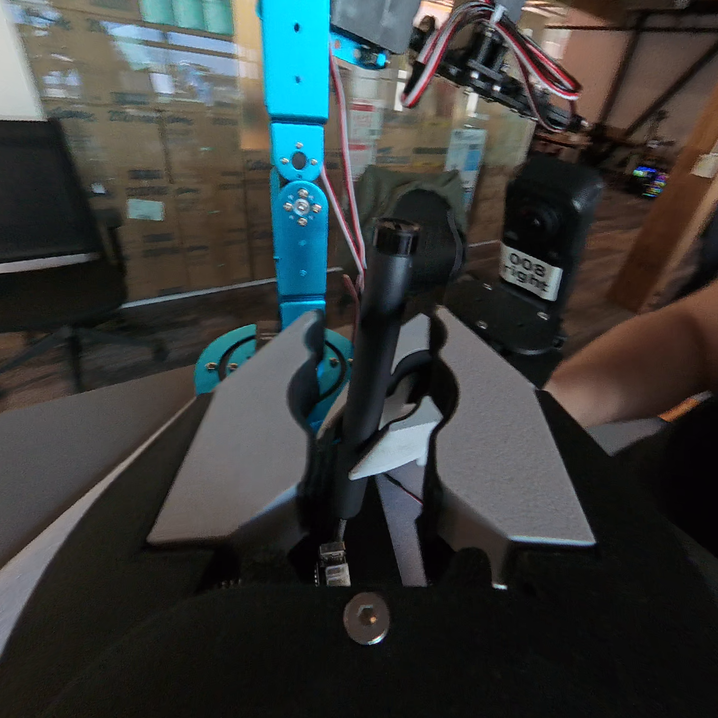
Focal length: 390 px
### What's the camera's distance to the screwdriver @ (382,334)?
Options: 15 cm | 8 cm | 52 cm | 28 cm
15 cm

### From where this photo was taken, how far away is the spot at pixel (220,439)?
Options: 5 cm | 8 cm | 3 cm
8 cm

### Which one is less deep in the scene, the spot at pixel (119,467) or the spot at pixel (221,564)?
Options: the spot at pixel (119,467) | the spot at pixel (221,564)
the spot at pixel (221,564)

